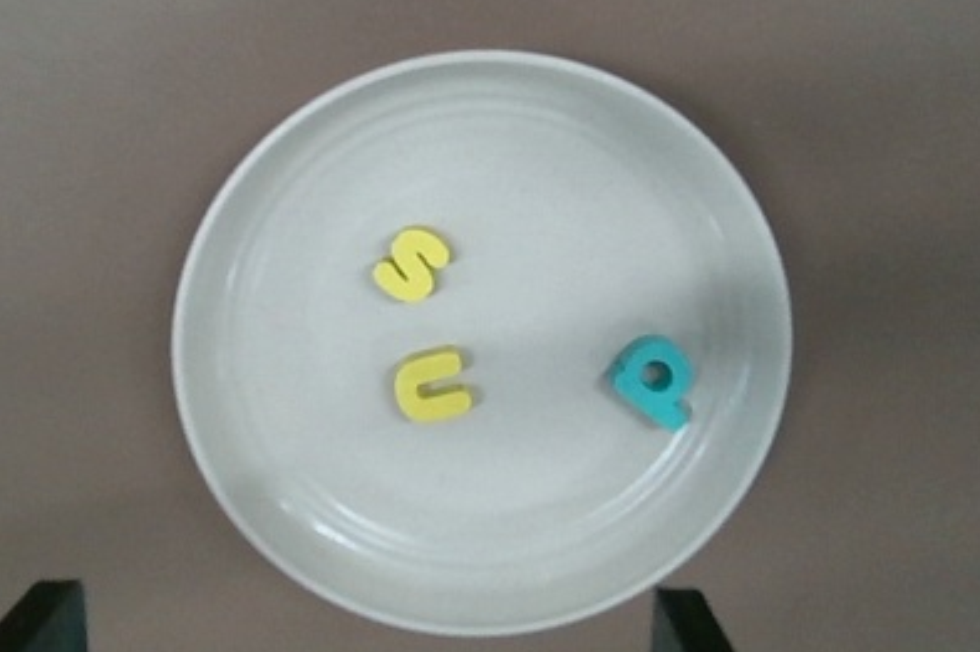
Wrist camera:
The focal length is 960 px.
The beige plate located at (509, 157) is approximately 0.198 m in width.
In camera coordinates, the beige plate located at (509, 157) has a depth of 0.308 m.
